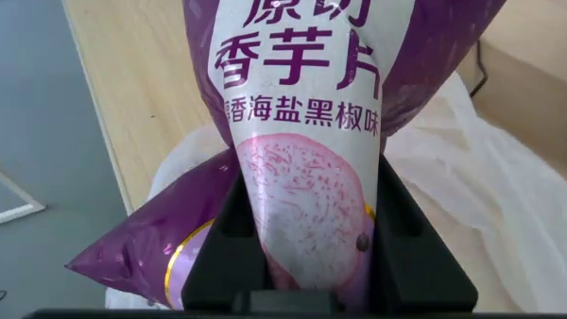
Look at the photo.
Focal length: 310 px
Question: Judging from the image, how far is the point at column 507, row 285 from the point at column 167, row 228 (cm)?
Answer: ~22.3 cm

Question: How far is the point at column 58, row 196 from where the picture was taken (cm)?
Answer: 133.1 cm from the camera.

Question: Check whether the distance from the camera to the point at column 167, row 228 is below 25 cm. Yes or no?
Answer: yes

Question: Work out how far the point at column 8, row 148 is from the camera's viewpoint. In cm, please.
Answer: About 144.6 cm from the camera.

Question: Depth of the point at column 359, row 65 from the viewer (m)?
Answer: The point at column 359, row 65 sits about 0.075 m away.

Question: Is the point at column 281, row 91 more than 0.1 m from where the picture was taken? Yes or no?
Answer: no

